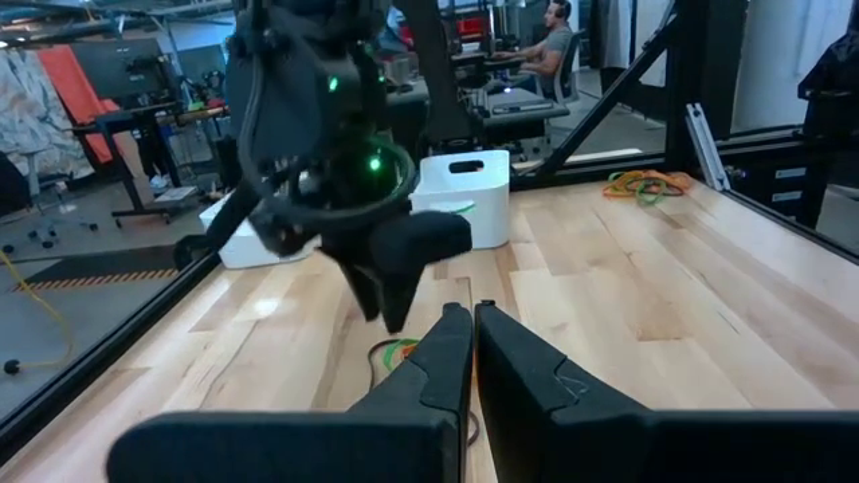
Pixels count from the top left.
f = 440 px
What about the white basket near (470, 193), within 90 cm of the jaw tips?
[A] No
[B] Yes
=> B
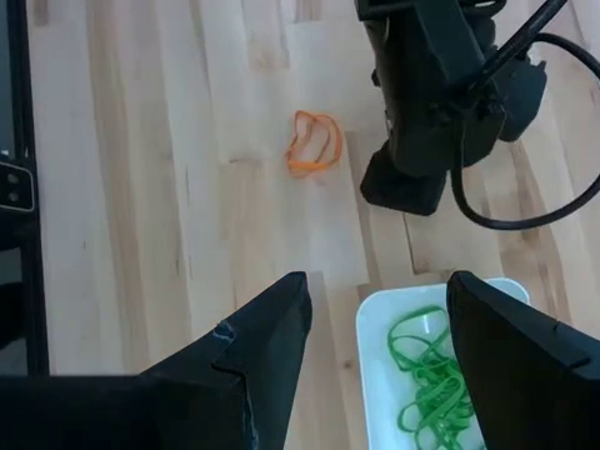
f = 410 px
What about the white basket near (389, 385), within 51 cm of the jaw tips?
[A] Yes
[B] No
=> A
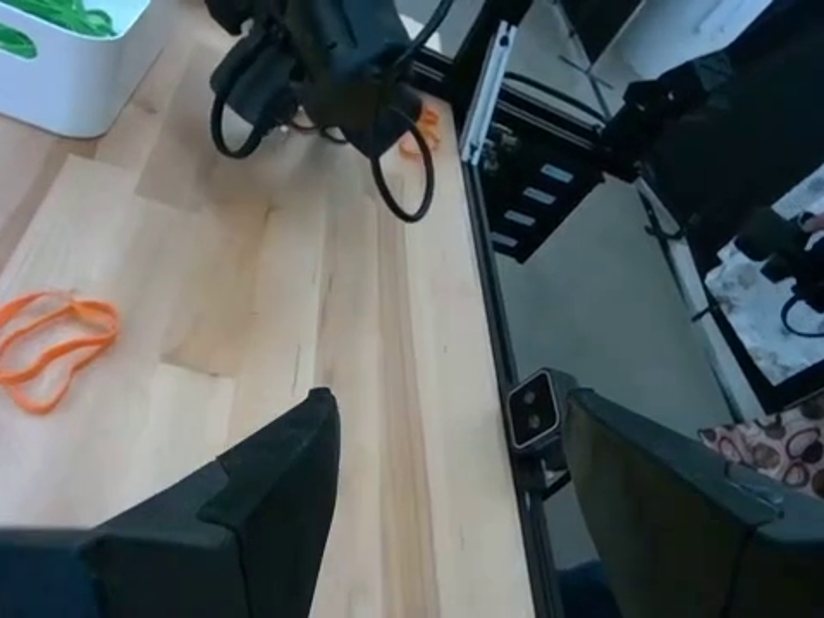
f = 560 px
What about the white basket near (64, 92), within 78 cm of the jaw tips?
[A] No
[B] Yes
=> B
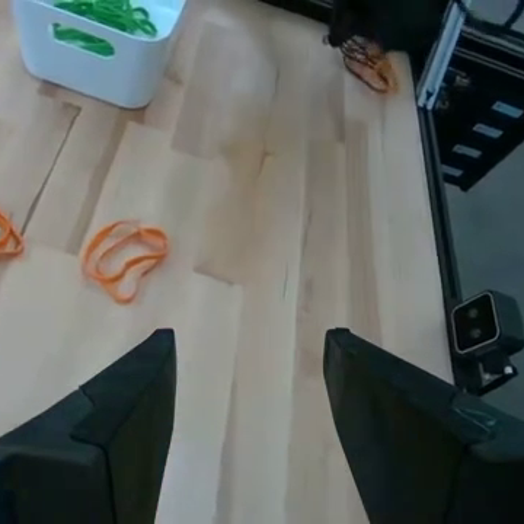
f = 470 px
What about the white basket near (120, 77), within 20 cm of the jaw tips?
[A] Yes
[B] No
=> B
